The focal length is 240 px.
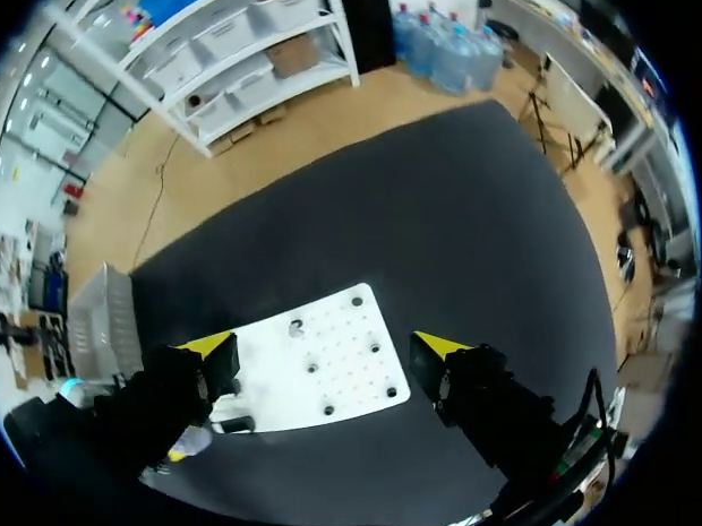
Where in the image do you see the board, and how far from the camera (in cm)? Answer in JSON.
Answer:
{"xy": [326, 368], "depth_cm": 27.0}

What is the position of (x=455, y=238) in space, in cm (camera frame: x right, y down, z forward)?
(13.6, -3.1, 28.8)

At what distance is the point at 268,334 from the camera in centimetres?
28.8

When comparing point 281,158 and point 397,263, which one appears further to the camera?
point 281,158

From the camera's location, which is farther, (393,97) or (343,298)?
(393,97)

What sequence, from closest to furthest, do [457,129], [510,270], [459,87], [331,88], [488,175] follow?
[510,270]
[488,175]
[457,129]
[459,87]
[331,88]

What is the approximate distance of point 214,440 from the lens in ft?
0.857

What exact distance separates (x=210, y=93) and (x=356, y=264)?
56.97 inches

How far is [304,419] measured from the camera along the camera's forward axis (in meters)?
0.257

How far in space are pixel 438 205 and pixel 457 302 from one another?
0.424 feet

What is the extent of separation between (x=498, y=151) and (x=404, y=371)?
358mm

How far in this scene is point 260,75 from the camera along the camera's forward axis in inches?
37.75

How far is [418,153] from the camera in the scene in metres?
0.319

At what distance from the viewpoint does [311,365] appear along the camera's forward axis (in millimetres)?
271

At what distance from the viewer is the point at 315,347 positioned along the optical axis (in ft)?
0.908

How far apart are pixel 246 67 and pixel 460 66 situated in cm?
127.0

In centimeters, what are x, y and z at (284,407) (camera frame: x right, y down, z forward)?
(-8.2, 19.1, 26.3)

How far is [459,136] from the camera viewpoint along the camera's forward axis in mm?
317
